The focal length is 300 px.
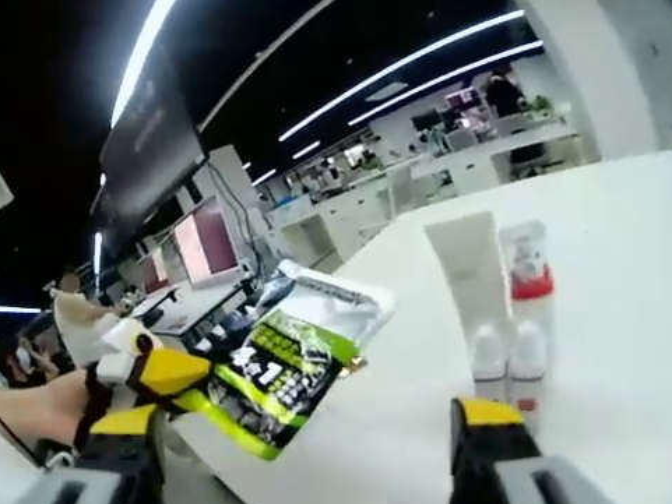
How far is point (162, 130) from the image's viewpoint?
584mm

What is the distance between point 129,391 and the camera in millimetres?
151

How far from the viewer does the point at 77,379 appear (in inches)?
6.51

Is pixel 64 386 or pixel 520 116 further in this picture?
pixel 520 116

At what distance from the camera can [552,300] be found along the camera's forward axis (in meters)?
0.18

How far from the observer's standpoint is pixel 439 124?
4449 millimetres

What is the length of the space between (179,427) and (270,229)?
367.2 cm

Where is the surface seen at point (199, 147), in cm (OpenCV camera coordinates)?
(-28.4, -23.0, 54.8)

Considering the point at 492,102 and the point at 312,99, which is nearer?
the point at 492,102

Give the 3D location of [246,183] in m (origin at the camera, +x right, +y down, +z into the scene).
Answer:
(-1.436, -1.140, 4.555)

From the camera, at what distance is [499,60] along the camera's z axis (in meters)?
3.88

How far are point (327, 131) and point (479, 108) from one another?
9.211ft

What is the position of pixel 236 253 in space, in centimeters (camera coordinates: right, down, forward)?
(-25.6, 0.1, 73.1)

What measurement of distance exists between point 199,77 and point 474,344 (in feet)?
11.46

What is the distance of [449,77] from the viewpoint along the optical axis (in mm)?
4354

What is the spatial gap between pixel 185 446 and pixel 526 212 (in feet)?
2.94

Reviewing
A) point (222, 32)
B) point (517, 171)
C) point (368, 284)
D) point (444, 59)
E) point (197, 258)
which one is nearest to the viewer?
point (368, 284)

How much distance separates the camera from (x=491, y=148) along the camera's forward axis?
2.35 meters

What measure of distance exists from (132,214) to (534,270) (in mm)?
1059

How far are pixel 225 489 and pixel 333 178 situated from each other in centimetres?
517.2

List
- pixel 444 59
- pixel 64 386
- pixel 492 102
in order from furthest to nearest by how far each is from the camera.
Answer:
pixel 444 59 → pixel 492 102 → pixel 64 386

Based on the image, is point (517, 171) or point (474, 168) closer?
point (474, 168)

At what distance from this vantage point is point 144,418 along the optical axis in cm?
7.7
